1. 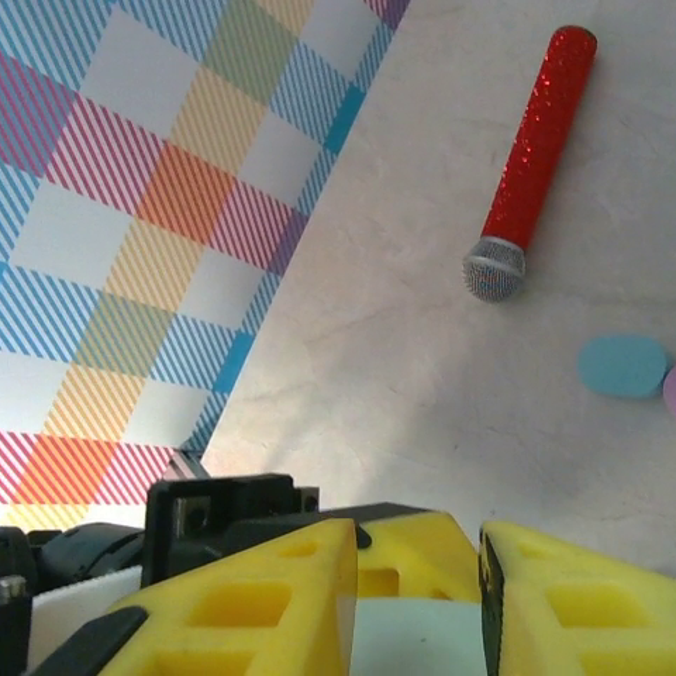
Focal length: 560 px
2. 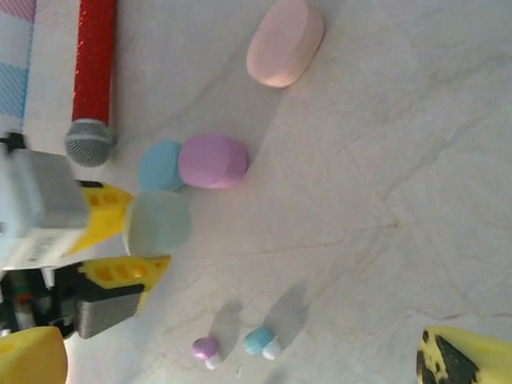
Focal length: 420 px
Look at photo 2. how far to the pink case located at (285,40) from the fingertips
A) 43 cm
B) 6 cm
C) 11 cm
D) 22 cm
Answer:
D)
